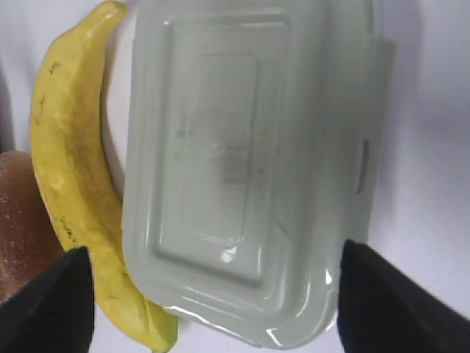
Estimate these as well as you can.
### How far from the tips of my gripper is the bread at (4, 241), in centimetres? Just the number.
18.3

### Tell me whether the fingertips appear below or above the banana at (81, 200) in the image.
below

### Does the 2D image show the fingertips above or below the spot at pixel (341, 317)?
above

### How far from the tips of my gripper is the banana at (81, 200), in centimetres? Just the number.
15.6

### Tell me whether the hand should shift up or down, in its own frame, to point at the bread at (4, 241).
down

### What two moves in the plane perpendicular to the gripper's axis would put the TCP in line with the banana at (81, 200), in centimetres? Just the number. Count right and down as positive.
(-7.1, 4.4)

